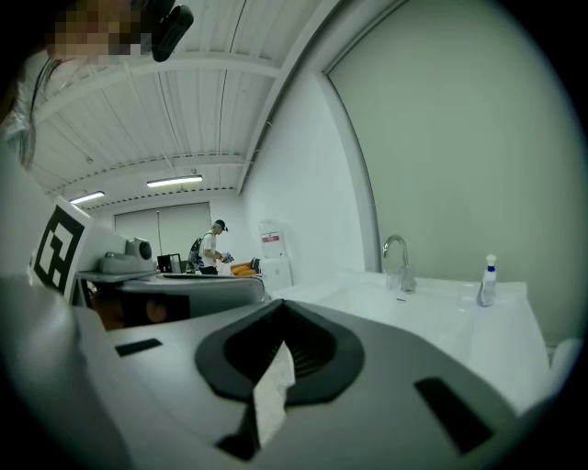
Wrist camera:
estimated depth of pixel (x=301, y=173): 119.1 cm.
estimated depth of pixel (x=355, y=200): 75.4 cm.
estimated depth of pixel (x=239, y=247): 338.1 cm.
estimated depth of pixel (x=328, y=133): 83.6 cm.
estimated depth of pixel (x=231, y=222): 335.8 cm.
